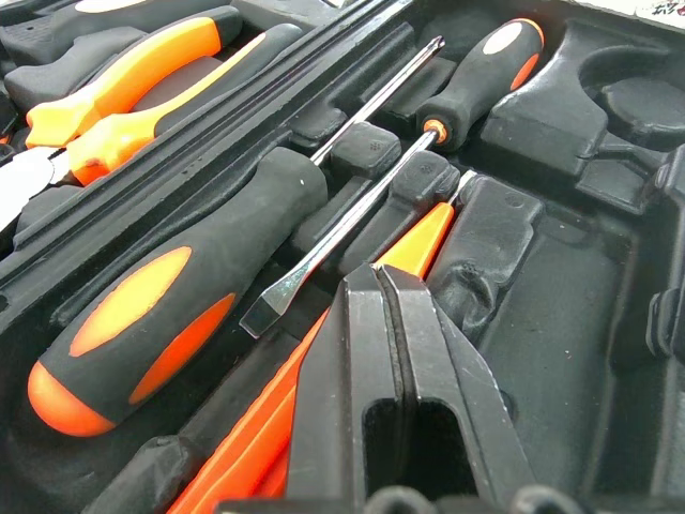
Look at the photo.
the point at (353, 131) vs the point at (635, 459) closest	The point at (635, 459).
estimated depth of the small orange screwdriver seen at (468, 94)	0.144m.
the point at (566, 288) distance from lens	0.124m.
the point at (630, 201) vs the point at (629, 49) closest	The point at (630, 201).
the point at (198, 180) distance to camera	0.117m.
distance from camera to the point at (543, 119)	0.138m.
